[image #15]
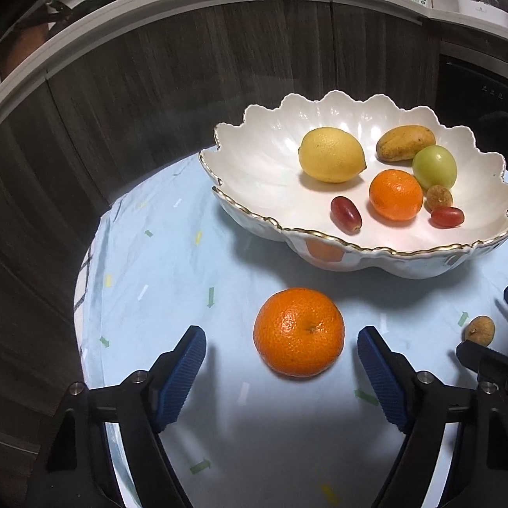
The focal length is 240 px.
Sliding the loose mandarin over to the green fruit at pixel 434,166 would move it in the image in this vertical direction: up.
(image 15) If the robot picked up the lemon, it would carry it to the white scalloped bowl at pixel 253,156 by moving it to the left in the frame.
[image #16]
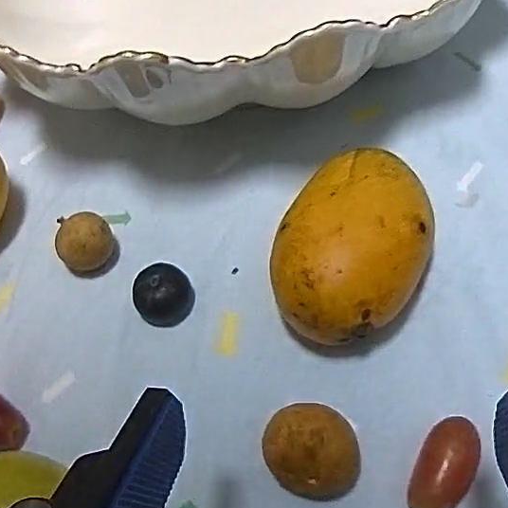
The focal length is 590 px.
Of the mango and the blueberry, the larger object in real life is the mango.
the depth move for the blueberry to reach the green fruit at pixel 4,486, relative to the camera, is closer
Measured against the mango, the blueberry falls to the left in the image.
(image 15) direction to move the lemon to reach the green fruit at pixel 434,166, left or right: right
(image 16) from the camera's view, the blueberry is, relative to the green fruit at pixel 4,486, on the right.
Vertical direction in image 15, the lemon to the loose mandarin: down.
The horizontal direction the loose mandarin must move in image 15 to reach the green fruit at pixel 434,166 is right.
